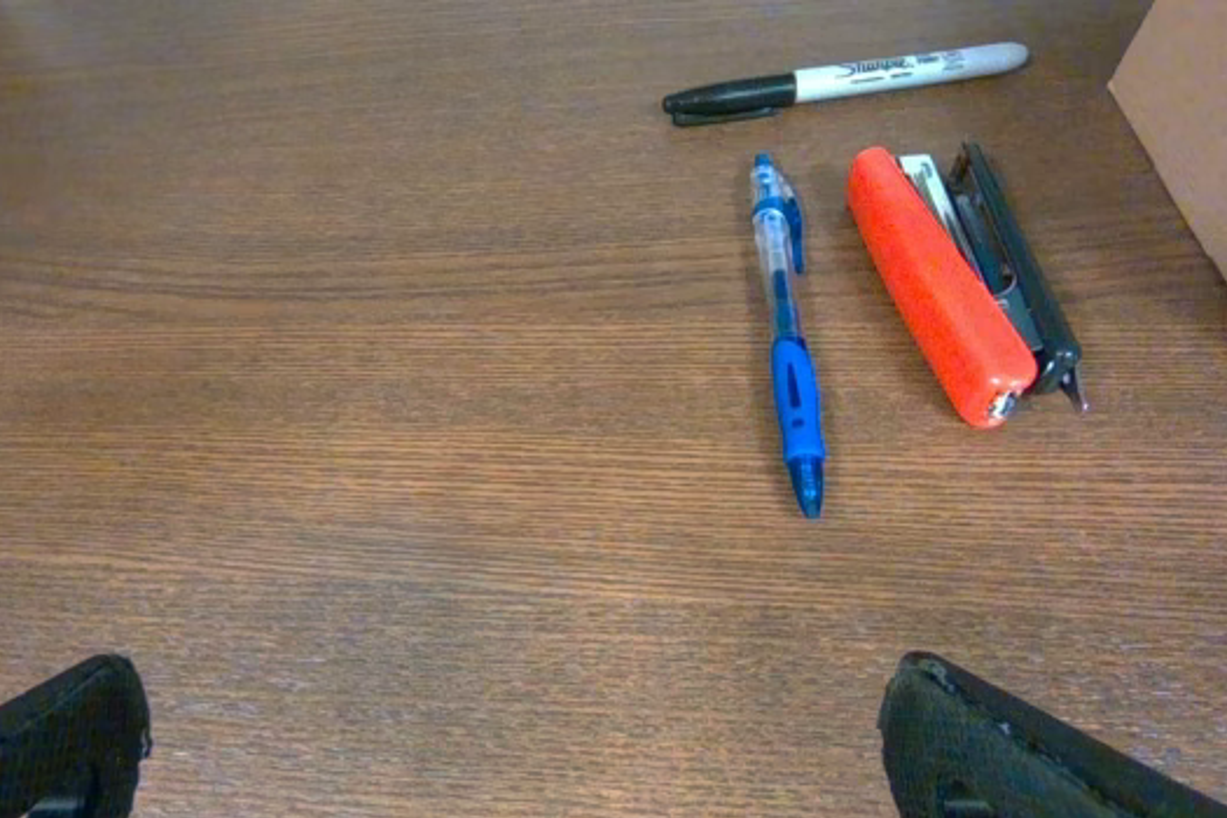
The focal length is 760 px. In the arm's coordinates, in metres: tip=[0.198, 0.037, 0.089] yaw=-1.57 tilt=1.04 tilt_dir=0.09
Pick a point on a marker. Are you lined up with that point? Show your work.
Marker: pixel (732, 101)
Spot straight below the gripper: (586, 797)
Error right in the picture ≈ 0.068 m
Error up in the picture ≈ 0.245 m
Picture right, in the arm's axes = (cos(yaw), sin(yaw)) = (cos(-1.57), sin(-1.57)) = (0.001, -1.000)
Picture up, in the arm's axes = (-sin(yaw), cos(yaw)) = (1.000, 0.001)
Move = error right * picture right + error up * picture up = 0.068 * (0.001, -1.000) + 0.245 * (1.000, 0.001) = (0.245, -0.068) m
New position = tip + move = (0.198, 0.037) + (0.245, -0.068) = (0.443, -0.031) m
Distance to move = sqrt(0.245^2 + (-0.068)^2) = 0.254 m
Lined up (within 0.02 m)? 0.254 >= 0.02, so no
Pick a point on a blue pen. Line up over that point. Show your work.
Blue pen: pixel (779, 213)
Spot straight below the gripper: (586, 797)
Error right in the picture ≈ 0.074 m
Error up in the picture ≈ 0.178 m
Picture right, in the arm's axes = (cos(yaw), sin(yaw)) = (cos(-1.57), sin(-1.57)) = (0.001, -1.000)
Picture up, in the arm's axes = (-sin(yaw), cos(yaw)) = (1.000, 0.001)
Move = error right * picture right + error up * picture up = 0.074 * (0.001, -1.000) + 0.178 * (1.000, 0.001) = (0.178, -0.074) m
New position = tip + move = (0.198, 0.037) + (0.178, -0.074) = (0.376, -0.037) m
Distance to move = sqrt(0.178^2 + (-0.074)^2) = 0.193 m
Lined up before the move (within 0.02 m)? 0.193 >= 0.02, so no
